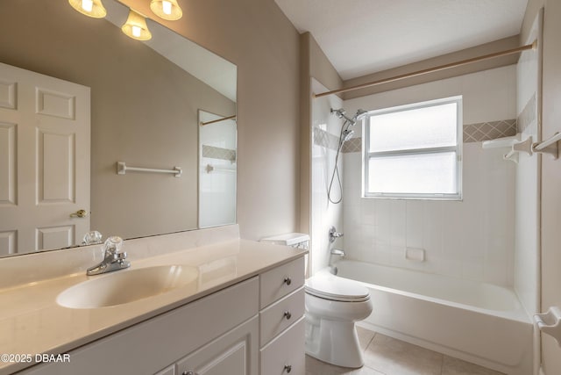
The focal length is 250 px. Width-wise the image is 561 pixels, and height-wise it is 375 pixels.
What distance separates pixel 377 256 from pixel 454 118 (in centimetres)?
157

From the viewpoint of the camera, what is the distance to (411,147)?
8.68 ft

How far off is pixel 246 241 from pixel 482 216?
210 centimetres

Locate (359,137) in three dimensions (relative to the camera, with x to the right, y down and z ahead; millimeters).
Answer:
(903, -569, 2838)

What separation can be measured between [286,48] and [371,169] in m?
1.58

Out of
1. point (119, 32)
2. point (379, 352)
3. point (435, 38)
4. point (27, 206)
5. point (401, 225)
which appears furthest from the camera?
point (401, 225)

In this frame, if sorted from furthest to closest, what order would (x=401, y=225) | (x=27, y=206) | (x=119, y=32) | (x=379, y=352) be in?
(x=401, y=225), (x=379, y=352), (x=119, y=32), (x=27, y=206)

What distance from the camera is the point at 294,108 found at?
2.17 m

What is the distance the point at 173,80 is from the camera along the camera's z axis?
49.7 inches

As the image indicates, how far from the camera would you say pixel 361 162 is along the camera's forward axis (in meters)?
2.81

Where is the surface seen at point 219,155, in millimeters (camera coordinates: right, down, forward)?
(-361, -187, 1477)

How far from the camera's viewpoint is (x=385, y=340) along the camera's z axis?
195 centimetres

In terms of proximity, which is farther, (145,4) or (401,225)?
(401,225)

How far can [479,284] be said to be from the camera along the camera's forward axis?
2.19m

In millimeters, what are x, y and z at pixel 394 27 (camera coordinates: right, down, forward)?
(937, -1306, 2041)

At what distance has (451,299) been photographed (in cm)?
225

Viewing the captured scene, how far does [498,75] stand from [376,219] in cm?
164

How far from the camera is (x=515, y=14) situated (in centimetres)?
186

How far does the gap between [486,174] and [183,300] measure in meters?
2.59

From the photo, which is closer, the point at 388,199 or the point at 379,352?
the point at 379,352

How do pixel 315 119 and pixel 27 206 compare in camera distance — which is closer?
pixel 27 206

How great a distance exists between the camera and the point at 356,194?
9.28ft

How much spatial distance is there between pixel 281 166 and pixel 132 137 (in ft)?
3.65
